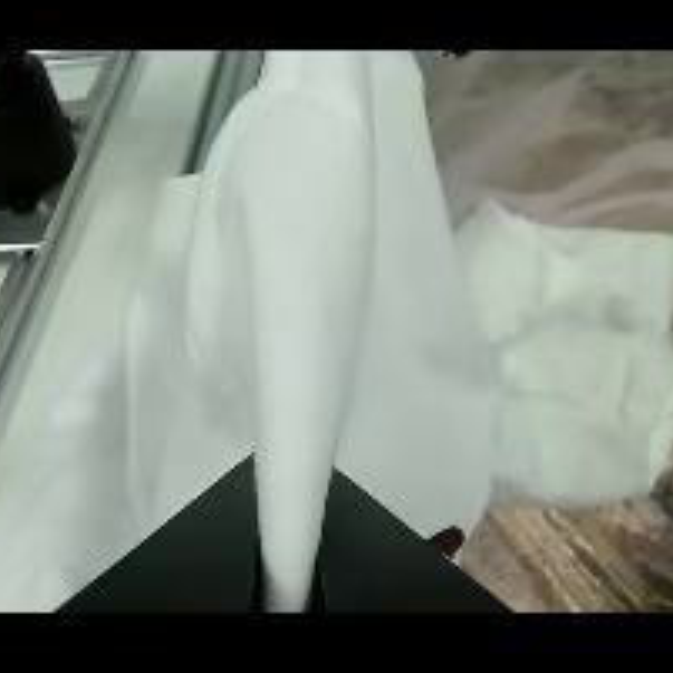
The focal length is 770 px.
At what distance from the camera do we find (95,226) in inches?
22.97

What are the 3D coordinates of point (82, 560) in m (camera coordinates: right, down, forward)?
(-0.133, 0.117, 0.388)

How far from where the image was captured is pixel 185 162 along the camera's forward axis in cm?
62.0

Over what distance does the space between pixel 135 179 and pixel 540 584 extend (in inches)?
17.32

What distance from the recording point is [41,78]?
1.891 ft

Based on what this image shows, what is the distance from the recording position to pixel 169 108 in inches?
26.82

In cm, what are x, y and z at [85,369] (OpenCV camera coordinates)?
(-16.1, 2.1, 48.3)

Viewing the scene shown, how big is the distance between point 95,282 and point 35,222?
0.084 m

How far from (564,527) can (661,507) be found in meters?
0.046

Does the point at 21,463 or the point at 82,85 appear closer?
the point at 21,463

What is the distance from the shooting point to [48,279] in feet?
1.802

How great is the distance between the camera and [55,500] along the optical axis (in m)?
0.417

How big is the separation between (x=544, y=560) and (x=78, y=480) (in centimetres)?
25.2

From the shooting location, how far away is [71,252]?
0.566m

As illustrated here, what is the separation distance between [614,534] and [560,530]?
23 millimetres

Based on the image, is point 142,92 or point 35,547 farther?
point 142,92

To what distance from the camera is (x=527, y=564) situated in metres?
0.355

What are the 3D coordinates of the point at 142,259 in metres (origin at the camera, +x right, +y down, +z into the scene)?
(-0.140, -0.056, 0.547)

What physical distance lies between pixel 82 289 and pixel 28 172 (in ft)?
0.363

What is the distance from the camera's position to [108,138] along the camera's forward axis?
0.662 metres

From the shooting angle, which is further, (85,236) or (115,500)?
(85,236)
